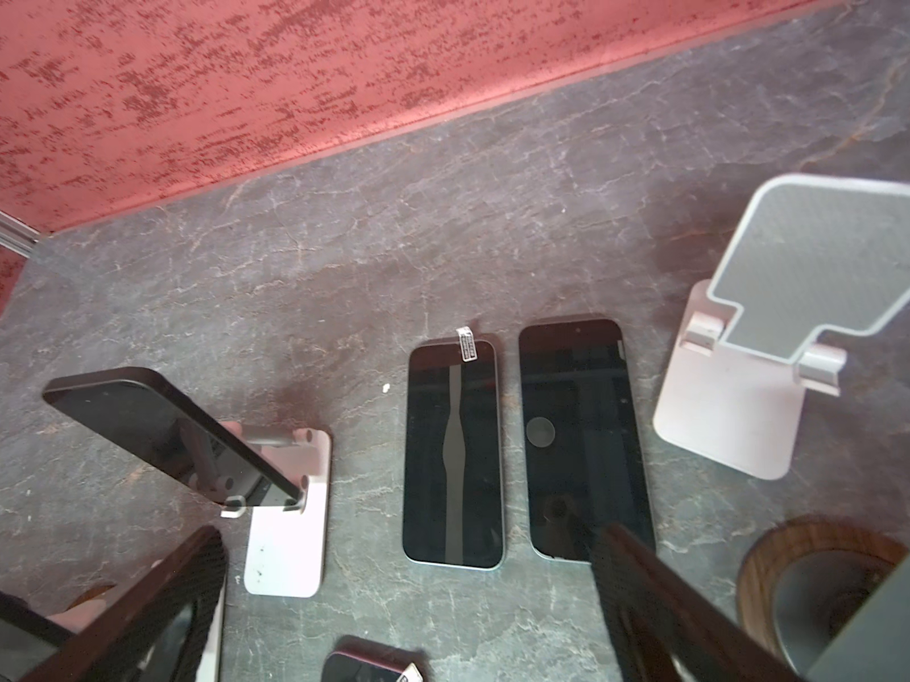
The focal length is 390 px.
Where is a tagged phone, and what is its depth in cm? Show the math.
Pixel: (453, 505)
Edges: (405, 452), (500, 455)
Size in the image = sqrt((500 - 405)^2 + (455 - 452)^2) = 95 px
Real size ≈ 6.8 cm
Distance from the camera = focal length * real size / size in the image = 390 * 6.8 / 95 = 27.9 cm
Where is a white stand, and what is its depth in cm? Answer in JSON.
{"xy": [286, 548], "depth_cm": 29.1}
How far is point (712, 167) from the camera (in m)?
0.298
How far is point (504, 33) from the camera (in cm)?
37.2
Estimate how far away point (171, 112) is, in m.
0.461
